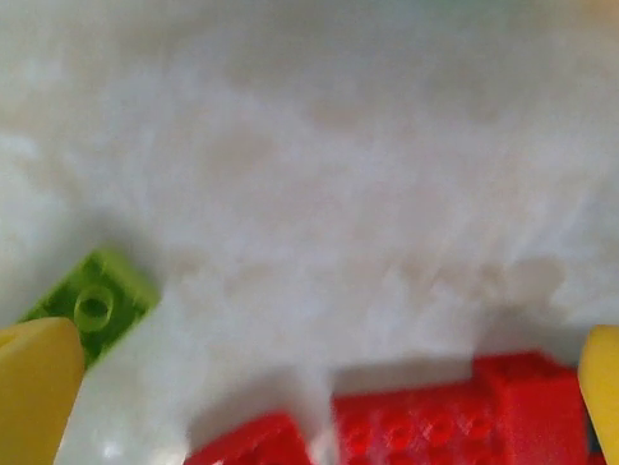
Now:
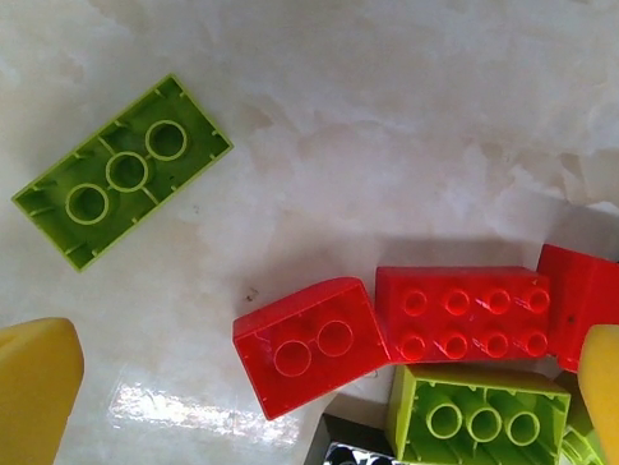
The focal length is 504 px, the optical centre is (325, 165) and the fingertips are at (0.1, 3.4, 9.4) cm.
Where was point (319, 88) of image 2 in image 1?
[240, 233]
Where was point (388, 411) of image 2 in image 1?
out of view
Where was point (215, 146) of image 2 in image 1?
[138, 308]
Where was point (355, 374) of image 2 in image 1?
out of view
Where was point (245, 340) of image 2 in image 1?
out of view
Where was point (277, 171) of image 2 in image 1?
[206, 314]
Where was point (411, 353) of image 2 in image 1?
out of view
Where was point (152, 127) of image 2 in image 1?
[81, 298]
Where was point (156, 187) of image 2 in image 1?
[91, 346]
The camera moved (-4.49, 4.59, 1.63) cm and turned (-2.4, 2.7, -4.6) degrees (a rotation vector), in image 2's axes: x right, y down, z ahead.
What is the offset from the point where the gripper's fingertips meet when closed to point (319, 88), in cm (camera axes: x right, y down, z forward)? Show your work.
Same point in image 1: (240, 233)
Lens distortion: small
Corrected for the turn = (240, 233) rotated by (2.4, -2.7, 4.6) degrees = (211, 204)
Shift in y = 204 - 88 = 116 px
Pixels from centre = 204 - 165 = 39 px
Depth = (focal length × move down - pixels from centre × move ahead) / shift = (504 × 4.59 - 39 × 1.63) / 116 = (2313.36 - 63.57) / 116 = 2249.79 / 116 = 19.4 cm
Right of the camera = (x - centre x) × depth / focal length = (319 - 325) × 19.4 / 504 = -0.2 cm
Down from the camera = (y - centre y) × depth / focal length = (88 - 165) × 19.4 / 504 = -3.0 cm
Offset = (right, down, depth) - fingertips = (-0.2, -3.0, 19.4) - (0.1, 3.4, 9.4) = (-0.3, -6.4, 10.0) cm
Is that point where the fingertips would close? no
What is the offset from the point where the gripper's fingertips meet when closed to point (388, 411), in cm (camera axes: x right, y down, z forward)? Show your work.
Same point in image 1: out of view, so can't triangulate
Depth by eye ≈ 19.8 cm
Right of the camera = (x - centre x) × depth / focal length = (388 - 325) × 19.8 / 504 = 2.5 cm
Down from the camera = (y - centre y) × depth / focal length = (411 - 165) × 19.8 / 504 = 9.7 cm
Offset = (right, down, depth) - fingertips = (2.5, 9.7, 19.8) - (0.1, 3.4, 9.4) = (2.4, 6.3, 10.4) cm
Is that point where the fingertips would close? no
